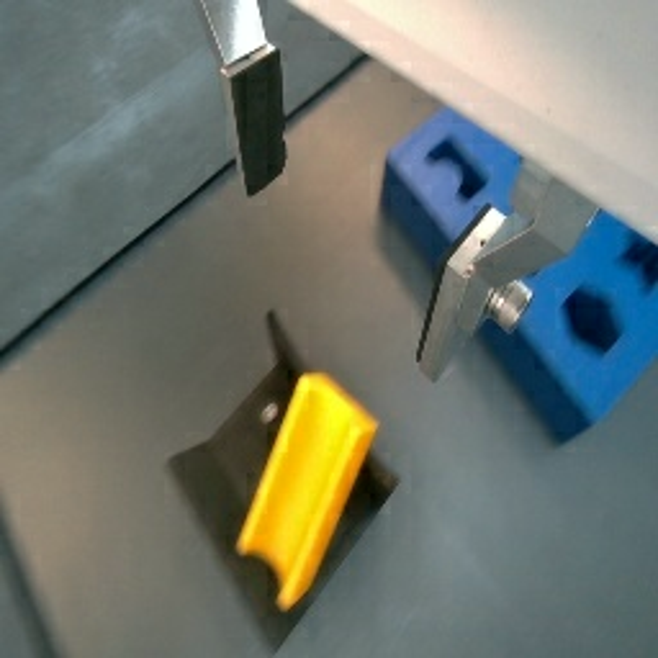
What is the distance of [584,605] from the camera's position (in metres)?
0.28

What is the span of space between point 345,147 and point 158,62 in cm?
18.9

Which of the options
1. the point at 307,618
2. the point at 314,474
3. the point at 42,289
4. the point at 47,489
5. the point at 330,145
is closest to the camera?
the point at 314,474

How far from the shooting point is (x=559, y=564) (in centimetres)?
29.1

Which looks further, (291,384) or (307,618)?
(291,384)

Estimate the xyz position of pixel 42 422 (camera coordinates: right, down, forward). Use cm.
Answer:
(-23.0, 5.8, 32.7)

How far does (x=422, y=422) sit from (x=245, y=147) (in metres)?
0.23

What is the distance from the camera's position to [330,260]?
1.237 feet

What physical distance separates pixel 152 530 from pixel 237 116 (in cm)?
25.1

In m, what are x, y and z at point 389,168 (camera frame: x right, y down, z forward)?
(0.061, -0.108, 0.359)

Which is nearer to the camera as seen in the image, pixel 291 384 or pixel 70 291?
pixel 291 384

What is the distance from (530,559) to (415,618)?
0.09 m

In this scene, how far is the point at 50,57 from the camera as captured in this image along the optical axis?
1.091 ft

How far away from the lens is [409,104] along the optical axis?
1.449 ft

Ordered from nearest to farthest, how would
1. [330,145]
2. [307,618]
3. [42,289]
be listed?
[307,618]
[42,289]
[330,145]

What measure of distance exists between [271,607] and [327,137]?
33.7 centimetres

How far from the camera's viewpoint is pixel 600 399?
279 millimetres

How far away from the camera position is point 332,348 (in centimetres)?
34.8

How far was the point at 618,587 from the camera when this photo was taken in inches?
11.23

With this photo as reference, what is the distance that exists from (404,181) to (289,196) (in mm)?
118

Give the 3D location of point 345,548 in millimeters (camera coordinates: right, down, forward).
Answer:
(17, 119, 289)

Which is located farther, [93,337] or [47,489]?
[93,337]

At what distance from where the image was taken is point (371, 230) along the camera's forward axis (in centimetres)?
38.8
